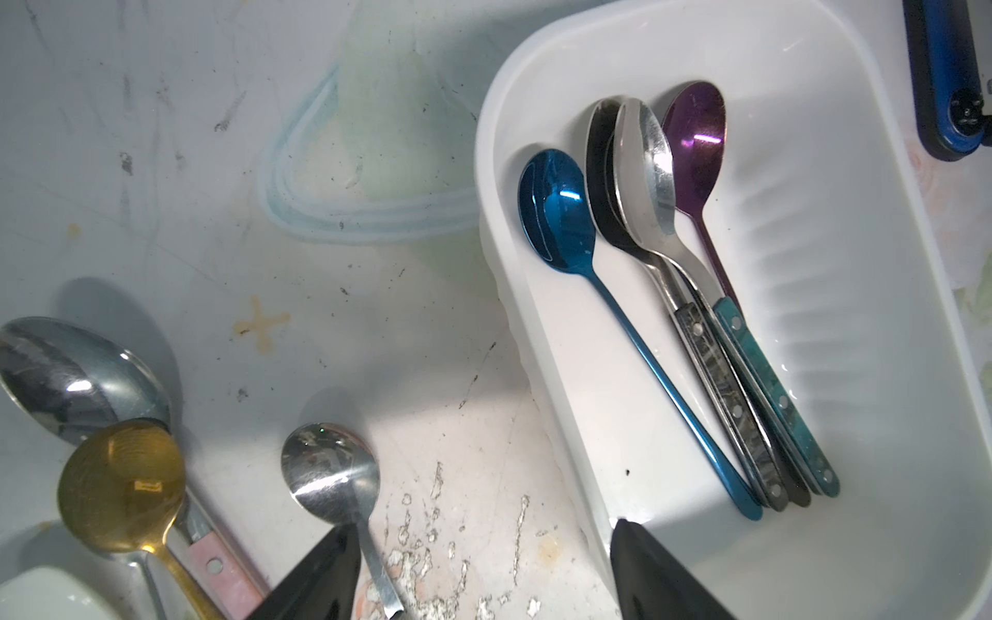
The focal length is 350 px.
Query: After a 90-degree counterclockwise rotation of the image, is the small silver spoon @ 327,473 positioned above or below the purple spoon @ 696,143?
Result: Below
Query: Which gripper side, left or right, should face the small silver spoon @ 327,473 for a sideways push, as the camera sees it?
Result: Left
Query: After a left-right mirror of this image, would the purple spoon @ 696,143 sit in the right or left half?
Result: Left
